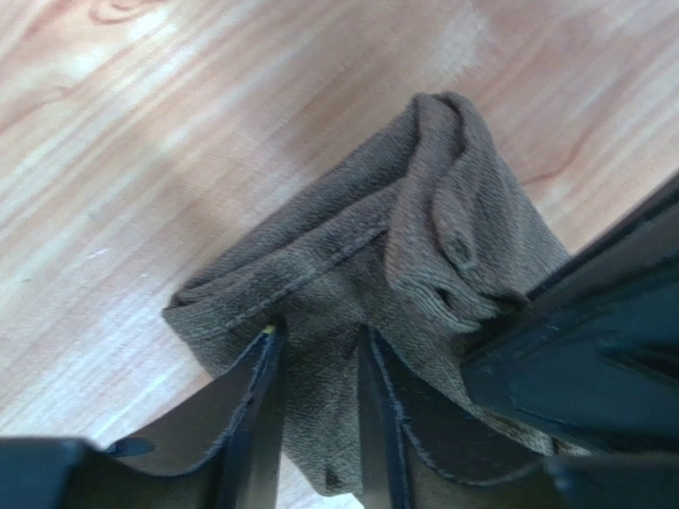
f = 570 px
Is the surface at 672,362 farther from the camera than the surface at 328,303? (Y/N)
N
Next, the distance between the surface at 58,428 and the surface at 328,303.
about 8.3 cm
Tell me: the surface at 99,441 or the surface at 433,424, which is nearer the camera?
the surface at 433,424
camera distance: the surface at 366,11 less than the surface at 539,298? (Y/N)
N
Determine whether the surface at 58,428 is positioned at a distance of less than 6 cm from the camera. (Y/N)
N
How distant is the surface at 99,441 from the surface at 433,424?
about 10.9 cm
